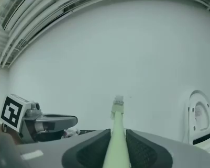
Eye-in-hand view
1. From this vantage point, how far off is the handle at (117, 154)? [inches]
2.8 inches or so.
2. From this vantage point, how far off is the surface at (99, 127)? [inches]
32.6 inches or so.
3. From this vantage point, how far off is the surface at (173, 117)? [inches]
23.8 inches or so.
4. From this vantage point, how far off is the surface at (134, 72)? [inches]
30.7 inches or so.
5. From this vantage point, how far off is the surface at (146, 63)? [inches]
29.4 inches or so.
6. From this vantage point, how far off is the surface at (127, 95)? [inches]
30.5 inches or so.
